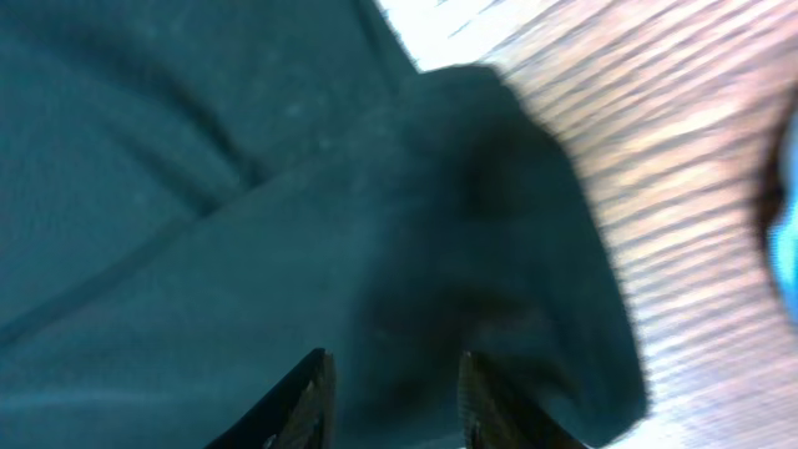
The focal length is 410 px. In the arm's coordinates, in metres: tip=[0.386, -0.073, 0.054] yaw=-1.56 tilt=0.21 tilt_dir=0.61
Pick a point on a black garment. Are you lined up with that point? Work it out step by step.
Black garment: at (281, 197)
Going straight down, the gripper lands at: (415, 270)
Offset right in the picture ≈ -0.053 m
Offset up in the picture ≈ 0.028 m
Picture right, in the arm's axes = (cos(yaw), sin(yaw)) = (cos(-1.56), sin(-1.56)) = (0.011, -1.000)
Picture up, in the arm's axes = (-sin(yaw), cos(yaw)) = (1.000, 0.011)
Move = offset right × picture right + offset up × picture up = -0.053 × (0.011, -1.000) + 0.028 × (1.000, 0.011) = (0.027, 0.053) m
New position = tip + move = (0.386, -0.073) + (0.027, 0.053) = (0.413, -0.020) m
Length of the move = √(0.027² + 0.053²) = 0.059 m
Lined up (within 0.02 m)? 0.059 ≥ 0.02, so no
